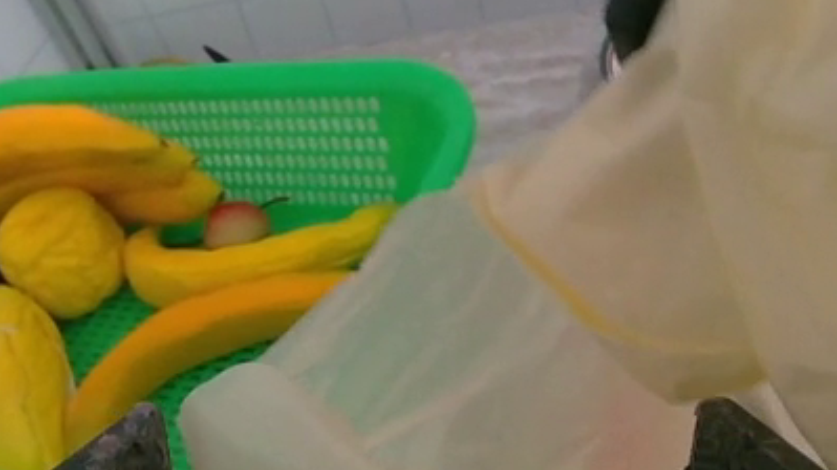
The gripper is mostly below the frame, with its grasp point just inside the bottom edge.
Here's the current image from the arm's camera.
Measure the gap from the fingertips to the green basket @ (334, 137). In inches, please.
Distance is 14.7 in.
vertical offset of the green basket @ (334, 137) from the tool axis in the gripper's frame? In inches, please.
Shift 4.9 in down.
